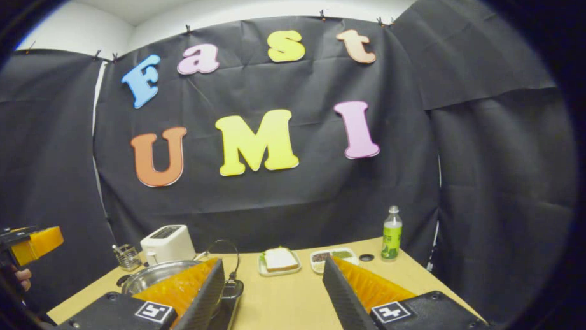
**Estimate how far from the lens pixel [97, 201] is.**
The depth is 61.9 cm.

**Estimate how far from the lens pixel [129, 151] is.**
The depth is 74.3 cm.

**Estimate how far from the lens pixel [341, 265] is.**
The depth is 12.0 cm.

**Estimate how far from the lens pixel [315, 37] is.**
The depth is 96.3 cm.

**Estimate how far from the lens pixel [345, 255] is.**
The depth is 65.9 cm.

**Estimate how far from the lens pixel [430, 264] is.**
The depth is 92.3 cm.

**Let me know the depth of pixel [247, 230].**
Around 87.3 cm.

